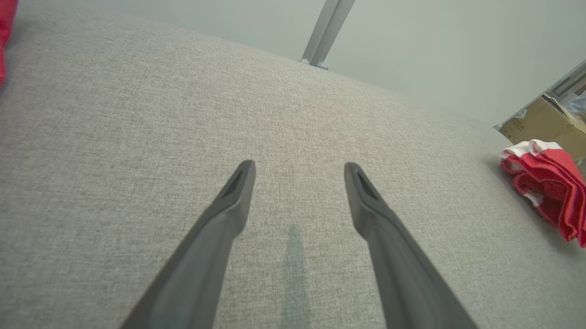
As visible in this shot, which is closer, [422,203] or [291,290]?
[291,290]

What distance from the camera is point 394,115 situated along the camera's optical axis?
0.290 m

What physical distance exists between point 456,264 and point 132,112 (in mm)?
261

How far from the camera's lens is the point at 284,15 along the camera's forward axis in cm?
50.2

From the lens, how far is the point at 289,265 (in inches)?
4.81

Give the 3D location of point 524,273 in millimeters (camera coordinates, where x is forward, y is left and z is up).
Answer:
(193, -217, -109)

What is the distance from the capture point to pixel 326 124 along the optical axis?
215mm

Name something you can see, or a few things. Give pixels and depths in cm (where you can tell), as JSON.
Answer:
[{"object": "cardboard box", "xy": [545, 124]}, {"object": "folded garment", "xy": [549, 191]}, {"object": "grey metal post", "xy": [324, 32], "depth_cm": 54.7}]

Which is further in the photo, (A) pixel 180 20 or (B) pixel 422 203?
(A) pixel 180 20

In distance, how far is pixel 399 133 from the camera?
0.260m

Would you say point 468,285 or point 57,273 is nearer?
point 57,273

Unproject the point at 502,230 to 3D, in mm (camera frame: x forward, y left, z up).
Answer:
(218, -217, -76)

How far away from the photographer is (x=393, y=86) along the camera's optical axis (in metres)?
0.711

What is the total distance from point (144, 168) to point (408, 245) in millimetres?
135

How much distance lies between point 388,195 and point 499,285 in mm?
116

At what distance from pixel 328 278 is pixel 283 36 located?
551mm

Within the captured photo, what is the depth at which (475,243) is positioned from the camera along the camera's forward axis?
188 millimetres

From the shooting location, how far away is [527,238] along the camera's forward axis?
0.230 metres
